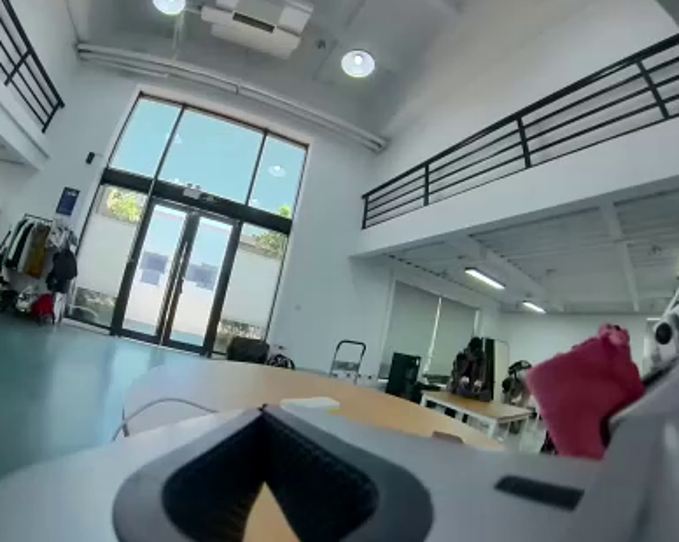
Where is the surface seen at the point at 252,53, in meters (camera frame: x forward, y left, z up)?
(3.830, 1.294, 3.947)

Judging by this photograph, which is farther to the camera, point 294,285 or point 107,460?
point 294,285

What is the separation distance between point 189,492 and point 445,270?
238.77 inches

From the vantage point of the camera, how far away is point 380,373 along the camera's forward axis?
17.468 feet

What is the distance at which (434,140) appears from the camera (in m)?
4.08

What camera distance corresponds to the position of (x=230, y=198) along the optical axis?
13.608ft

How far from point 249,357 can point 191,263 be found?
179.8cm

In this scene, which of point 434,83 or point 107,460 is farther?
point 434,83

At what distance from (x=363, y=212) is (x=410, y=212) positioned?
50.95 inches

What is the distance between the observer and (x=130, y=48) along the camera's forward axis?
106.86 inches

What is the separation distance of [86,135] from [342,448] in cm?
511.6

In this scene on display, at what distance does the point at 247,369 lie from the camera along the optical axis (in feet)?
3.22

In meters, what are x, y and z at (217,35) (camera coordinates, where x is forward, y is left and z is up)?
(3.084, 1.632, 3.770)

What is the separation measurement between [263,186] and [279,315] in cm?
231.5

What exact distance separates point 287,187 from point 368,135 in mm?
1903

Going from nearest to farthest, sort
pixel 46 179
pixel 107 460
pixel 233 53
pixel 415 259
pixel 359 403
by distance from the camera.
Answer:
pixel 107 460, pixel 359 403, pixel 46 179, pixel 233 53, pixel 415 259

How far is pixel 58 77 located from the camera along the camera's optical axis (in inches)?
80.91

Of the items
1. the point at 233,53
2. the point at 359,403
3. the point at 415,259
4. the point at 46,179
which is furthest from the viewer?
the point at 415,259

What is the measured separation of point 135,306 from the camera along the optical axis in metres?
3.28

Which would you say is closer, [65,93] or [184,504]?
[184,504]

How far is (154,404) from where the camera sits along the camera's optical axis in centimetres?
43.2

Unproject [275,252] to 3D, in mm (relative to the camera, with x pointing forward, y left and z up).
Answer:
(4596, 1111, 331)

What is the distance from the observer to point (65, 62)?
205.3 centimetres
